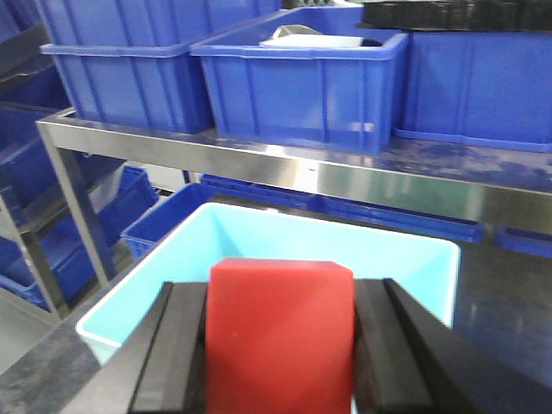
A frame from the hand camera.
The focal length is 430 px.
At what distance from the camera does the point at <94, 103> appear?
It's 0.908 m away.

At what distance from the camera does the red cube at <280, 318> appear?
It's 0.099 m away.

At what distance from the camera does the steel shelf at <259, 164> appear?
It's 0.721 m away.

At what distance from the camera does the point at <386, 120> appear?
It's 0.680 m away.

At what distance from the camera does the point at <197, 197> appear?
It's 1.387 m away.

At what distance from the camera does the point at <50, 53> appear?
It's 0.878 m away.

